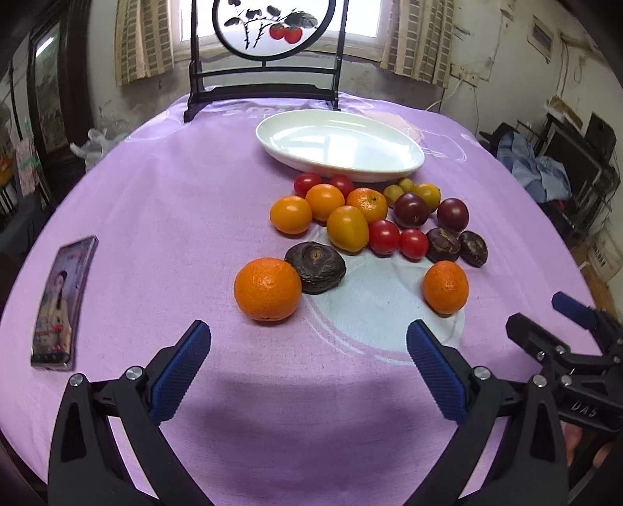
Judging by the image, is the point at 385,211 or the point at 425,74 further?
the point at 425,74

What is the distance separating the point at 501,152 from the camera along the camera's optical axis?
2.602 feet

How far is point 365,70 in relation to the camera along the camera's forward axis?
2.841 ft

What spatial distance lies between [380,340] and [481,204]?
293 mm

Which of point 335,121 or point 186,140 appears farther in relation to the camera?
point 335,121

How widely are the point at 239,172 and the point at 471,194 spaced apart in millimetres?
354

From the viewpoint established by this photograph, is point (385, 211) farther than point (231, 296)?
Yes

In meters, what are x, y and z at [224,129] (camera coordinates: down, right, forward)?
(-0.229, -0.151, 0.371)

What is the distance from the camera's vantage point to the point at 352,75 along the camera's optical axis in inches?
35.20

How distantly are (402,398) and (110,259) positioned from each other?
11.24 inches

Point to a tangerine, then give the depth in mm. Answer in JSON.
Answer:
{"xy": [268, 289], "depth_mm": 142}

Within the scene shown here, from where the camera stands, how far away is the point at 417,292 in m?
0.19

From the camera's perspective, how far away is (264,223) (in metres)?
0.23

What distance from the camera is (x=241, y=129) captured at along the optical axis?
0.37 m

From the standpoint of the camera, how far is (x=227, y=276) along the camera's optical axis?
0.611 ft

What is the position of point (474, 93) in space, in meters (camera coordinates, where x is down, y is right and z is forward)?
(-0.900, 0.926, 0.844)

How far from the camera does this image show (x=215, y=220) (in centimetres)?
22.6

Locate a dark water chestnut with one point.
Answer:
(316, 267)

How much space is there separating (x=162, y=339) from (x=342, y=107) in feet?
2.01
